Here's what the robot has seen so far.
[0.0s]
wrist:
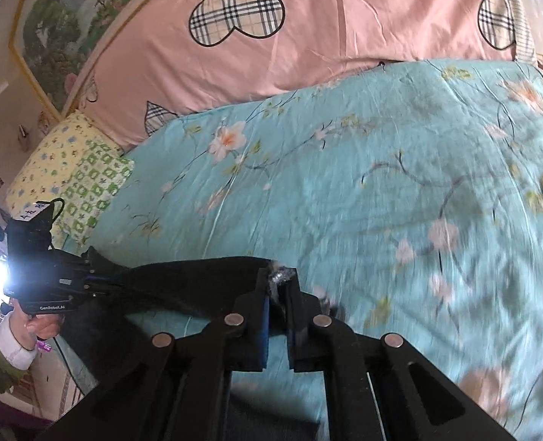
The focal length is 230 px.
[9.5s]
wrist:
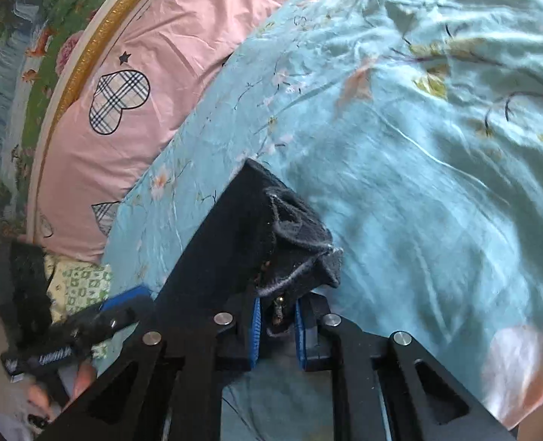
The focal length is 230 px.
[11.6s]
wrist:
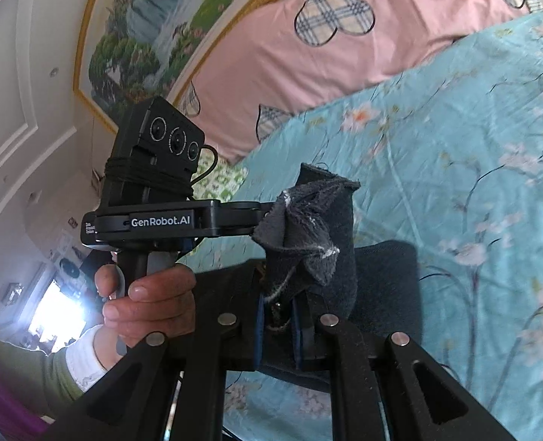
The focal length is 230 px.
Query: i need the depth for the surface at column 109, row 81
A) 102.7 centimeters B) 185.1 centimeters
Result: A
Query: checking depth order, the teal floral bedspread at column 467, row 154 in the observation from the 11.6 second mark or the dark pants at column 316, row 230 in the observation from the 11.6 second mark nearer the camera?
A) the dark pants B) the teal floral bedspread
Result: A
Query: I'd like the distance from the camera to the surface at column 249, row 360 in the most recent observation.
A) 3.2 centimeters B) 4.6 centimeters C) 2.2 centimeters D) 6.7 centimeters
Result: D
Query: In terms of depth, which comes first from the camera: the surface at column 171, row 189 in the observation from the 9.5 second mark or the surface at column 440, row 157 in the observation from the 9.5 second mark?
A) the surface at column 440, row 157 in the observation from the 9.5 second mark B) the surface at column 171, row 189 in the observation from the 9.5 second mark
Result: A
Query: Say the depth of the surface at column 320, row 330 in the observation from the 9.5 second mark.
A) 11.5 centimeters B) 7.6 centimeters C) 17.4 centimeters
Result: B
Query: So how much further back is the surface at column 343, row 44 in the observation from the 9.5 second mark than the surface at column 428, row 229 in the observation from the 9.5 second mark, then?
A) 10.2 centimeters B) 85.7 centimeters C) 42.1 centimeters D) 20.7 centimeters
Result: A
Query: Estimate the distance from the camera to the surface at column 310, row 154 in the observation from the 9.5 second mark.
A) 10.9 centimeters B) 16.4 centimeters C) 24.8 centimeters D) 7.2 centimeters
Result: B
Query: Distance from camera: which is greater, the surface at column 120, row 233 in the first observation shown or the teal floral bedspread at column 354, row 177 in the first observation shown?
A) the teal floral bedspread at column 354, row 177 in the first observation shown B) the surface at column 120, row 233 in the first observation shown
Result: B
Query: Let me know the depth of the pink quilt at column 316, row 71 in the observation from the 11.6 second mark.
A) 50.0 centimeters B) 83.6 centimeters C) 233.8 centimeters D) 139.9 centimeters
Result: A
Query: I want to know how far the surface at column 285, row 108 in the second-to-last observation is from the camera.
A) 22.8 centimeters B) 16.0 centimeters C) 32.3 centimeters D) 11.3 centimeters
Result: A
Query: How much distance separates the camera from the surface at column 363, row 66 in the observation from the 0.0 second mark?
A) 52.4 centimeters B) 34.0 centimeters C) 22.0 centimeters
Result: B
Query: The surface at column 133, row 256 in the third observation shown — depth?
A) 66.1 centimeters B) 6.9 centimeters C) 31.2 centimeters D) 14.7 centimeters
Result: D
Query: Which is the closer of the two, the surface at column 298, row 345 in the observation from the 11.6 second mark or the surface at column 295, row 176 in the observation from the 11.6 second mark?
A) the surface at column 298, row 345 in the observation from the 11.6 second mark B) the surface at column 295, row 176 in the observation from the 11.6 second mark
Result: A
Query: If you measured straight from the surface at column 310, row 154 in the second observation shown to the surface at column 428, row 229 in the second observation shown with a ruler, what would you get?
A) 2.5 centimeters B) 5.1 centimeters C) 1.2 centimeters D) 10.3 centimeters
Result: D
